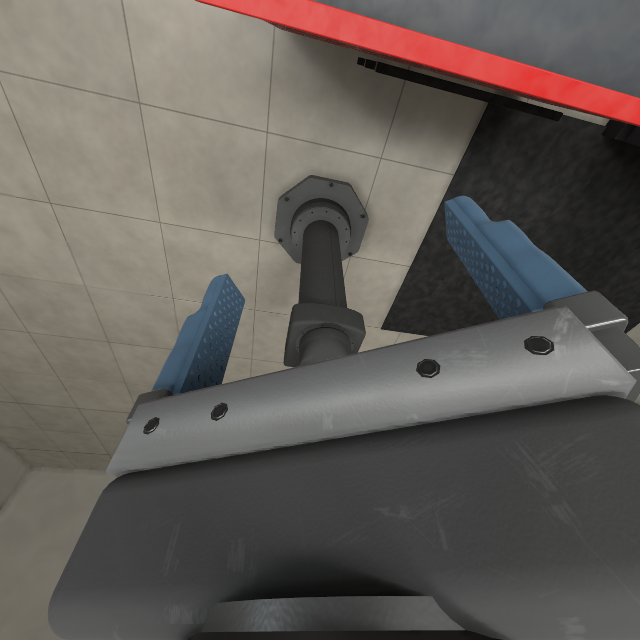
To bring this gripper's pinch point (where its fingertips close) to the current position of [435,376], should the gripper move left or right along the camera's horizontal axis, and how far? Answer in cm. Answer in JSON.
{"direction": "right", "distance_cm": 1.7}

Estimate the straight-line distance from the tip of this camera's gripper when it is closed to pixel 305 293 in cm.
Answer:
83.4

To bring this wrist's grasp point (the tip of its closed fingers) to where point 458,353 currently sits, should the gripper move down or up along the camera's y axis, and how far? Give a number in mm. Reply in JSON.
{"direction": "down", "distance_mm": 39}

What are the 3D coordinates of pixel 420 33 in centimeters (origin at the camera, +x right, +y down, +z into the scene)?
(13.6, -38.7, 39.8)

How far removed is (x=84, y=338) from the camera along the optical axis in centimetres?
205.9

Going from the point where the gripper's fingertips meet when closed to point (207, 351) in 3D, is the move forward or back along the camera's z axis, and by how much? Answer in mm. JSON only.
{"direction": "back", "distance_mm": 28}

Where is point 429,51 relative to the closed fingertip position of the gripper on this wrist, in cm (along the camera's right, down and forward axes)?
(14.6, -34.1, 25.9)

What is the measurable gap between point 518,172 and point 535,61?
110.5 cm

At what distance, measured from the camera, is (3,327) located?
1.980 metres

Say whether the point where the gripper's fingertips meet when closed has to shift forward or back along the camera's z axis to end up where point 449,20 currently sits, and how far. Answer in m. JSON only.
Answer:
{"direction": "forward", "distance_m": 0.257}

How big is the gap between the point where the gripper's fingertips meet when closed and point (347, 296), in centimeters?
168.9

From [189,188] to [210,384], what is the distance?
1525 mm

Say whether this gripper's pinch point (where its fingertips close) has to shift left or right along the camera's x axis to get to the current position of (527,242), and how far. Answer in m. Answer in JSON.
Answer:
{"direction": "right", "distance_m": 0.061}

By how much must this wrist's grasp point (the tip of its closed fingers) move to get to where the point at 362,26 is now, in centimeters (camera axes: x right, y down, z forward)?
(5.0, -35.9, 24.2)

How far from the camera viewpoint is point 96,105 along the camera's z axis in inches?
45.86

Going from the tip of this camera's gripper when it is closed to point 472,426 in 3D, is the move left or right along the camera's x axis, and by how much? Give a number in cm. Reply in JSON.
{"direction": "right", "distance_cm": 2.0}

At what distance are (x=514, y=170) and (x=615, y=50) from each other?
1042 millimetres

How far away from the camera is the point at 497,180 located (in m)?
1.357

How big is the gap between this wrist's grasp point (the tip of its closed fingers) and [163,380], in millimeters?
94

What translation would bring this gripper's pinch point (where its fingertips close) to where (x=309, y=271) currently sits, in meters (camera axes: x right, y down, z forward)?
(-0.044, -0.142, 0.910)
